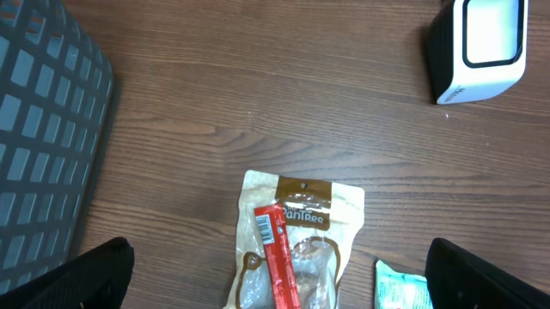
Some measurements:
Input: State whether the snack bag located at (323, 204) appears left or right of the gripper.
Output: right
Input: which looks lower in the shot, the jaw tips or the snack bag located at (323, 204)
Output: the jaw tips
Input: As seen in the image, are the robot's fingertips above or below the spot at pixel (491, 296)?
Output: above
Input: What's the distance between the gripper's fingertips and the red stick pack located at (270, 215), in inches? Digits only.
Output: 9.2
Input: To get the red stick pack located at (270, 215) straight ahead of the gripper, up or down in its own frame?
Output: down
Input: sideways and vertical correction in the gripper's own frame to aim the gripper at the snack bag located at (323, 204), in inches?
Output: 2.3 to the right / 5.2 down
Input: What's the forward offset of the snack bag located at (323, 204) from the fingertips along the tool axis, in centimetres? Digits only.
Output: 21.0
